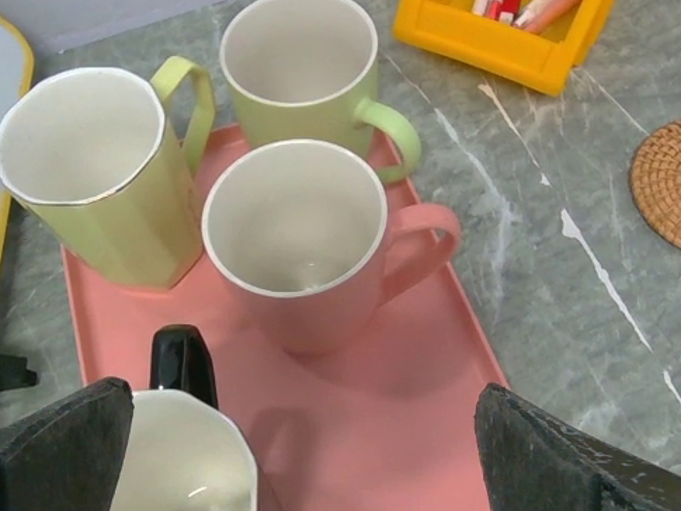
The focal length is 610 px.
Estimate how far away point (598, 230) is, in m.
0.368
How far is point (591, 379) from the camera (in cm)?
33.2
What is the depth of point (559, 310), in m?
0.350
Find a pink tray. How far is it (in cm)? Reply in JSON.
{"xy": [357, 417], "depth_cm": 33.2}
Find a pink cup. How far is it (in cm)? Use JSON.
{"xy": [302, 230], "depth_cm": 32.7}
